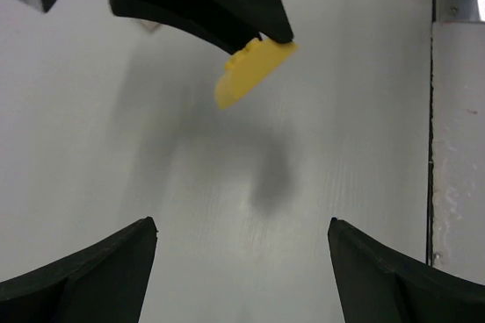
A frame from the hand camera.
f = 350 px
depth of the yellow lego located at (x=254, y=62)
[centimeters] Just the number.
22.6
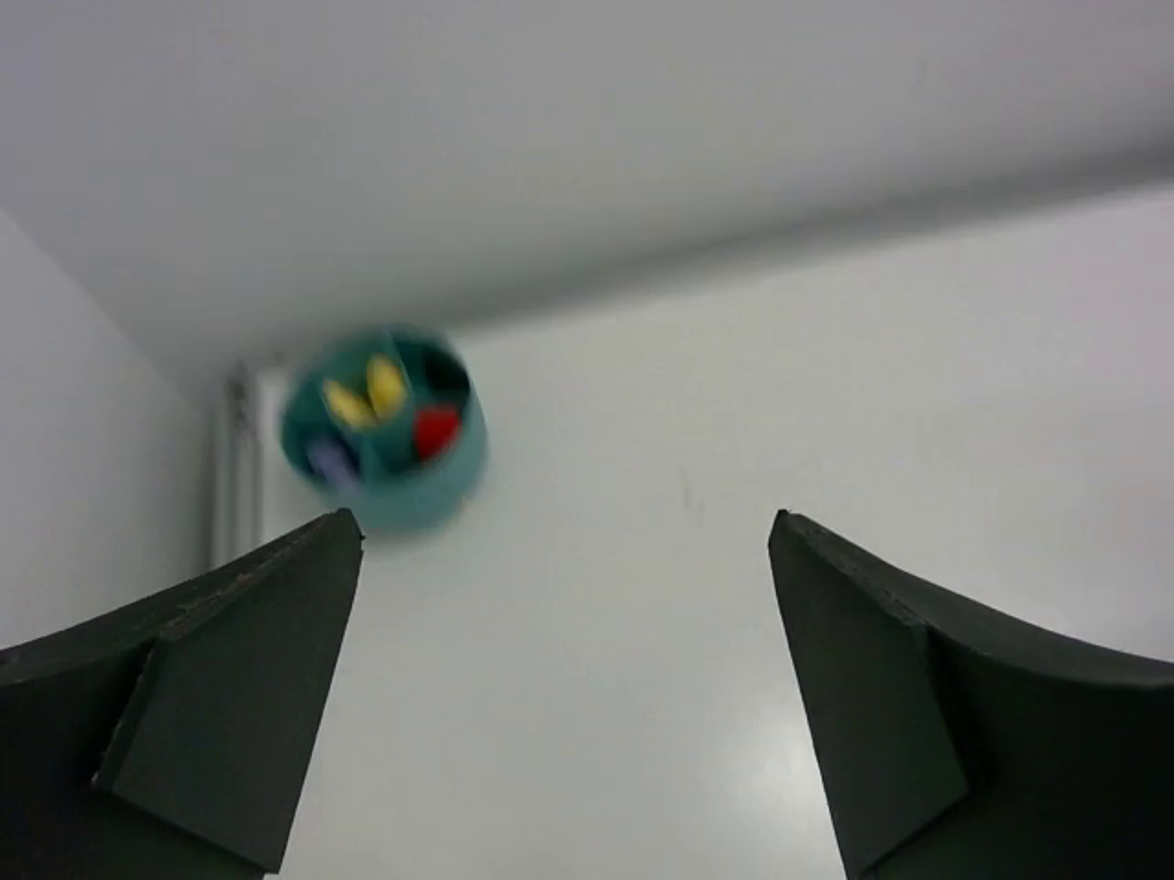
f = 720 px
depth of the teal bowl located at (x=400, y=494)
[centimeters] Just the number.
51.1
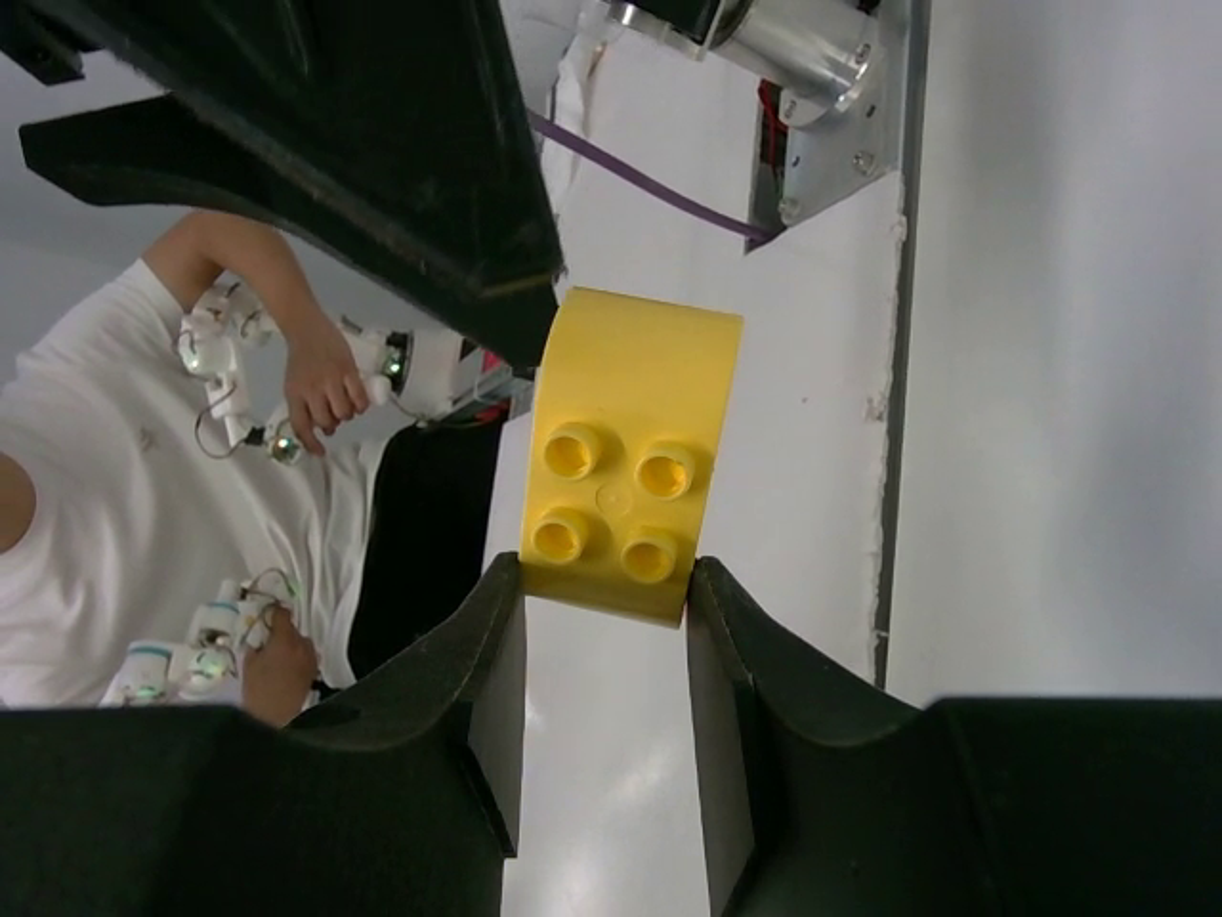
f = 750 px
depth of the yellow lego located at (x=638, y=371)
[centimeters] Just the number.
12.3
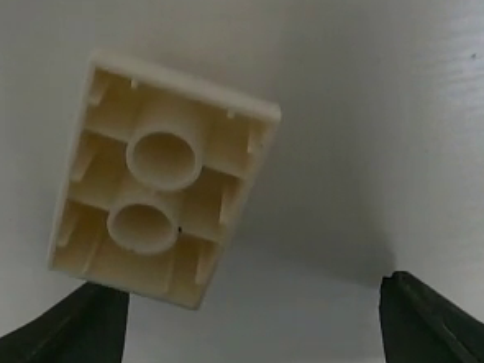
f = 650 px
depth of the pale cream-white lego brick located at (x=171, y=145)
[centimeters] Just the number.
11.0
